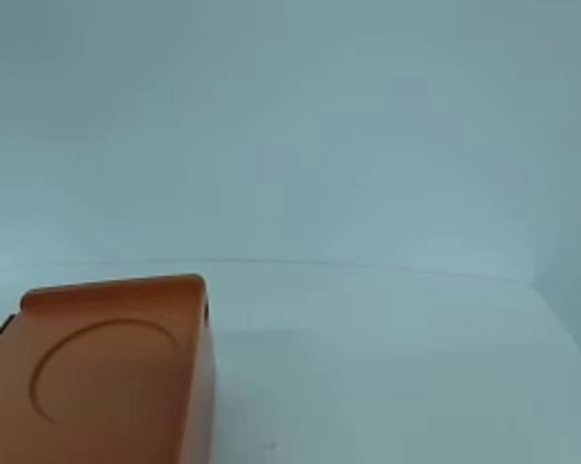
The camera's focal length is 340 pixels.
[request] Tell me the distance from the viewpoint to the box near (x=90, y=379).
[reply] It's about 12.4 centimetres away.
[request] how far pixel (x=254, y=359) from the box near (x=90, y=379)
[reply] It comes to 16.1 centimetres.
[request] Estimate the distance between the camera and pixel (x=142, y=209).
[reply] About 38.8 centimetres.
[request] Say the depth of pixel (x=14, y=444).
[reply] I'd estimate 8.7 centimetres.
[request] Report the depth value at pixel (x=333, y=160).
[reply] 36.8 centimetres.
[request] Has pixel (x=371, y=240) got more than 90 centimetres of space between it and the camera? Return a boolean.
[reply] false
[request] What's the distance to pixel (x=254, y=359) from the camera position?
[reply] Roughly 26.8 centimetres.
[request] Estimate the distance between the camera and pixel (x=19, y=133).
[reply] 33.9 centimetres or so.
